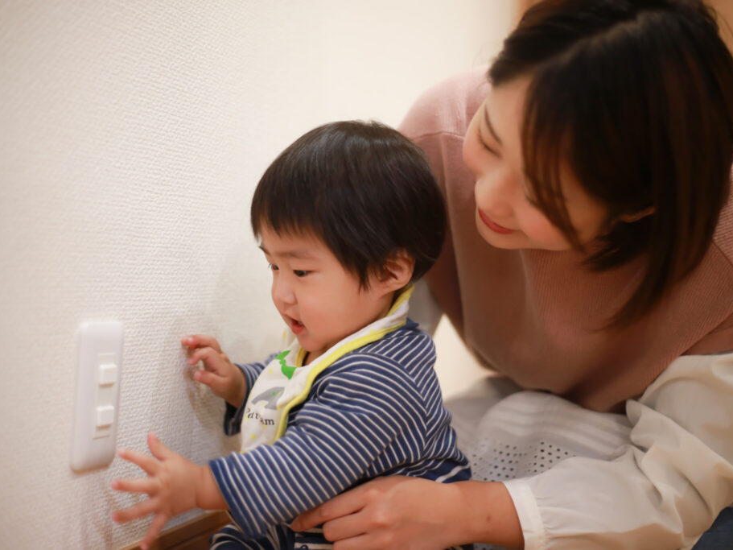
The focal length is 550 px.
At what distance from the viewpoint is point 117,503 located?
64 centimetres

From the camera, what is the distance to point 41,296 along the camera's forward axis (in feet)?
1.78

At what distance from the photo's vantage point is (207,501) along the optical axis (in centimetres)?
52

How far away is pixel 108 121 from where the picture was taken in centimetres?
59

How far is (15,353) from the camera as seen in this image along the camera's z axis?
52cm

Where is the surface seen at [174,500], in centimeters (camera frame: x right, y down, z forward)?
(-18, 21, 51)

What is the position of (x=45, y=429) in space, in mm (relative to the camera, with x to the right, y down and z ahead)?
(-317, 153, 552)

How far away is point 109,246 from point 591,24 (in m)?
0.55

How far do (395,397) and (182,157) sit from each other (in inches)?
15.3

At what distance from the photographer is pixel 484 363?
109 centimetres

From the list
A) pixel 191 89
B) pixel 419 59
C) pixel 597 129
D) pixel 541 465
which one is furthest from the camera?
pixel 419 59

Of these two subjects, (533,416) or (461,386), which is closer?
(533,416)

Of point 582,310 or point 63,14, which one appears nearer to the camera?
point 63,14

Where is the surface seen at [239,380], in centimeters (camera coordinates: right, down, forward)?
(-18, 15, 76)

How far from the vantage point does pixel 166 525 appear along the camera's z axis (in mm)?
706

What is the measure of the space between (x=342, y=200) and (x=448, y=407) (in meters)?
0.56

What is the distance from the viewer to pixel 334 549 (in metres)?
0.59

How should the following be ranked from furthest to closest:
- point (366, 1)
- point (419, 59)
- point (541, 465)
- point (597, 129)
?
point (419, 59), point (366, 1), point (541, 465), point (597, 129)

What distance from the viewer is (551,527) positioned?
68 centimetres

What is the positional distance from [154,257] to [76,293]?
104mm

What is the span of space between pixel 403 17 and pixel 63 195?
86 cm

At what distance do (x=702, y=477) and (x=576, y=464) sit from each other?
0.15 m

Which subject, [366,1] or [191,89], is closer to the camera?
[191,89]
